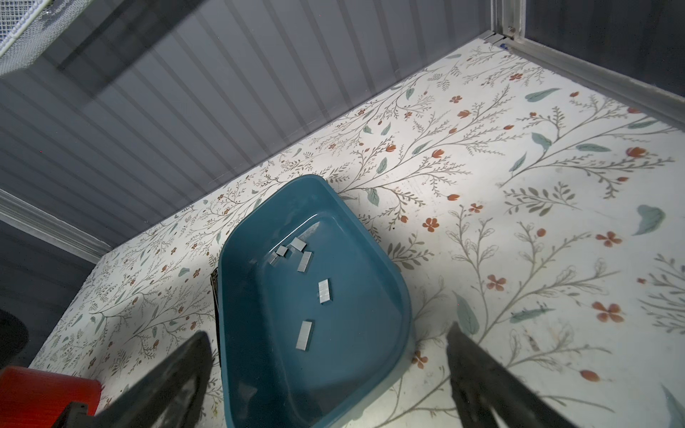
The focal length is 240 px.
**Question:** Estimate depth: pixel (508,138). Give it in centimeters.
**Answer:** 27.6

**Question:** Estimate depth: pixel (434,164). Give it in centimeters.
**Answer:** 30.9

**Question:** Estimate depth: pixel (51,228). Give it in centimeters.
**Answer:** 68.5

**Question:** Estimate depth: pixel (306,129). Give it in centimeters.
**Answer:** 57.2

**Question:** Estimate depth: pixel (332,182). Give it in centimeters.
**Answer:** 39.2

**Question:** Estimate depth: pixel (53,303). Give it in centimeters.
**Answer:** 64.9

